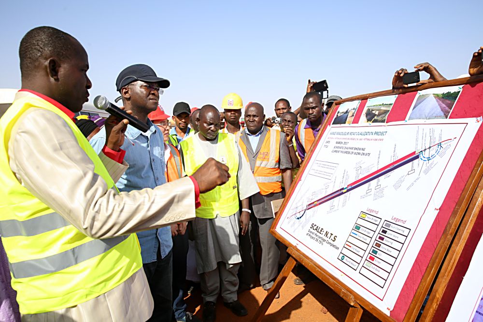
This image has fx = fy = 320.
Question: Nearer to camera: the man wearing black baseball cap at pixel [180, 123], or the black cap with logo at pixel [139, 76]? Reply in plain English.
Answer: Going with the black cap with logo.

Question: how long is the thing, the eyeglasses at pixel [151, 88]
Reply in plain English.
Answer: Roughly 0.5 ft at its longest.

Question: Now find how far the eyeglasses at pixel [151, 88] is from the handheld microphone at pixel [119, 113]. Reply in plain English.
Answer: Straight line: 1.2 ft.

